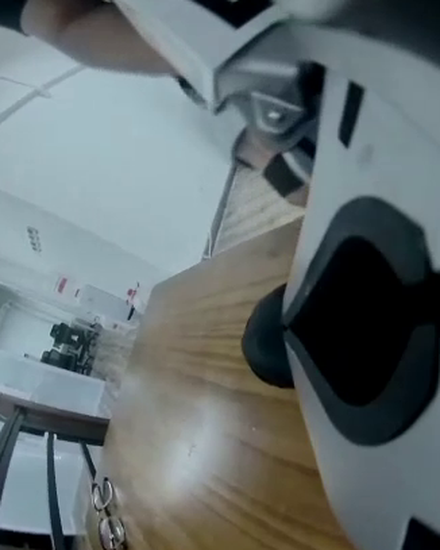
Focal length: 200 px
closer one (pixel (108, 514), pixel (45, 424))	pixel (108, 514)
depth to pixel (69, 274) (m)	2.02
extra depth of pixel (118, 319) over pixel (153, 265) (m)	0.80
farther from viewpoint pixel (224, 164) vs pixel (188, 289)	pixel (224, 164)
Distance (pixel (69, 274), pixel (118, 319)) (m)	0.81
